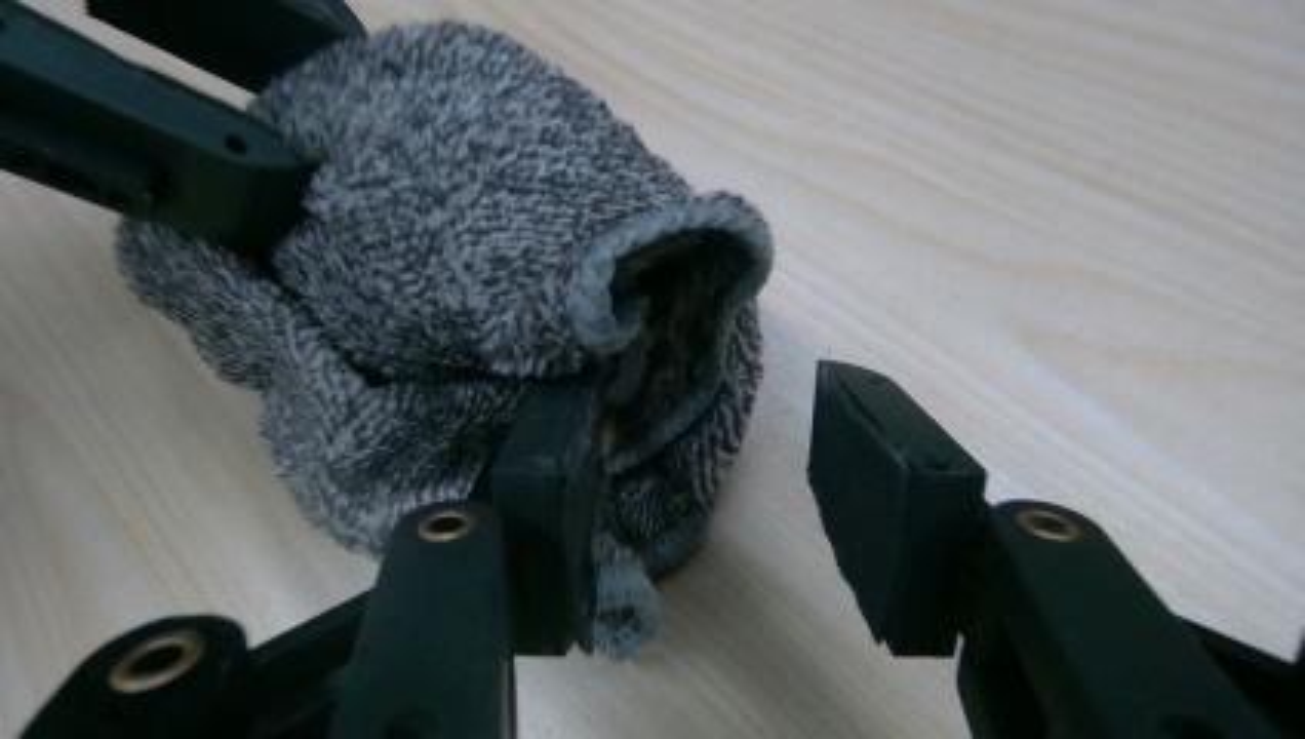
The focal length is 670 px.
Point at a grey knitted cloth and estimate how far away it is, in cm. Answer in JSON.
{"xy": [506, 257], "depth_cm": 8.9}
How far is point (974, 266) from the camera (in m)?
0.161
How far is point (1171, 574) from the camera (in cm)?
12.5
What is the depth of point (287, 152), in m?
0.096
